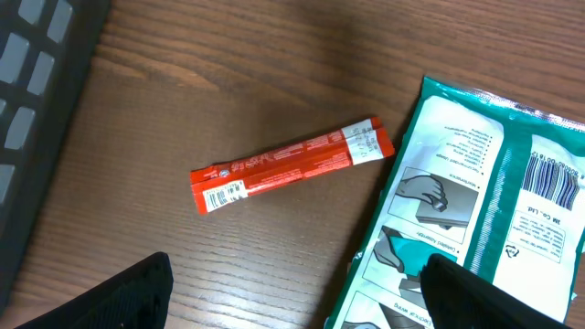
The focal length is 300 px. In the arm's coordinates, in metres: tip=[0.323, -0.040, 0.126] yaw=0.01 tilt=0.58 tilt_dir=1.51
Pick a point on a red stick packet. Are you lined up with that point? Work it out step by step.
Red stick packet: at (226, 182)
Where the gripper would land: (284, 229)
Gap right in the image ≈ -0.045 m
Gap up in the image ≈ 0.035 m
Image right, in the arm's axes = (cos(yaw), sin(yaw)) = (cos(0.01), sin(0.01)) = (1.000, 0.010)
Image up, in the arm's axes = (-sin(yaw), cos(yaw)) = (-0.010, 1.000)
Move = gap right * image right + gap up * image up = -0.045 * (1.000, 0.010) + 0.035 * (-0.010, 1.000) = (-0.045, 0.035) m
New position = tip + move = (0.323, -0.040) + (-0.045, 0.035) = (0.278, -0.005) m
Distance to move = sqrt((-0.045)^2 + 0.035^2) = 0.057 m
Lined up (within 0.02 m)? 0.057 >= 0.02, so no
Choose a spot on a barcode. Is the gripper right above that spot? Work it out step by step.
Barcode: at (551, 182)
Where the gripper would land: (284, 229)
Gap right in the image ≈ 0.182 m
Gap up in the image ≈ 0.036 m
Image right, in the arm's axes = (cos(yaw), sin(yaw)) = (cos(0.01), sin(0.01)) = (1.000, 0.010)
Image up, in the arm's axes = (-sin(yaw), cos(yaw)) = (-0.010, 1.000)
Move = gap right * image right + gap up * image up = 0.182 * (1.000, 0.010) + 0.036 * (-0.010, 1.000) = (0.182, 0.038) m
New position = tip + move = (0.323, -0.040) + (0.182, 0.038) = (0.505, -0.002) m
Distance to move = sqrt(0.182^2 + 0.038^2) = 0.186 m
Lined up (within 0.02 m)? 0.186 >= 0.02, so no
